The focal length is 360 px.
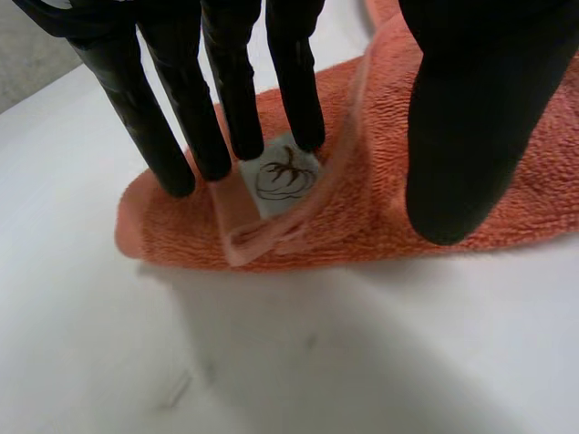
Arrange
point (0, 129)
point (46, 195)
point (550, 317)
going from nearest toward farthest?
point (550, 317) → point (46, 195) → point (0, 129)

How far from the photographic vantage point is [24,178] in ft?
1.199

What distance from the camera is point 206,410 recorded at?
0.593 feet

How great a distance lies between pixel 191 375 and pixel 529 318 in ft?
0.562

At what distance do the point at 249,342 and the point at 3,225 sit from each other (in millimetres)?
274

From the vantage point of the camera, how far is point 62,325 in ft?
0.765

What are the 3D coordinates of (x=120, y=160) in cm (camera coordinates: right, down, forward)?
(-15.7, -5.2, 33.3)

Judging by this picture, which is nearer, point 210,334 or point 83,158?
point 210,334

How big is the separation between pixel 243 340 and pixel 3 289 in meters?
0.204

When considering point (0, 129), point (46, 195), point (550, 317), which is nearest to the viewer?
point (550, 317)

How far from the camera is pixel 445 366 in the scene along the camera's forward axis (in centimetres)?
16.3

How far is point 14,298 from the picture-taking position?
258mm

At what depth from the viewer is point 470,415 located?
0.150 metres

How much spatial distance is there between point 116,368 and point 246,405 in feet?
0.281

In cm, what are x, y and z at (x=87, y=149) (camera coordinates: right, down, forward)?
(-20.7, -6.9, 36.5)

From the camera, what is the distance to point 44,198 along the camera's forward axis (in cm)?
33.0

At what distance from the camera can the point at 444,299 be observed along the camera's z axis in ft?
0.583

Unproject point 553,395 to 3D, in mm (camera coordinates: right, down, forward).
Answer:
(110, 74, 147)

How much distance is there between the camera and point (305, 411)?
0.550 ft

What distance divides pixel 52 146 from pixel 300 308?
35.6cm

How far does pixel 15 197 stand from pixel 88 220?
0.381 feet

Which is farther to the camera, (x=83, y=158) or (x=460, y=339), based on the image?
(x=83, y=158)

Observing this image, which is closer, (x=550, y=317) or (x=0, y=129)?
(x=550, y=317)
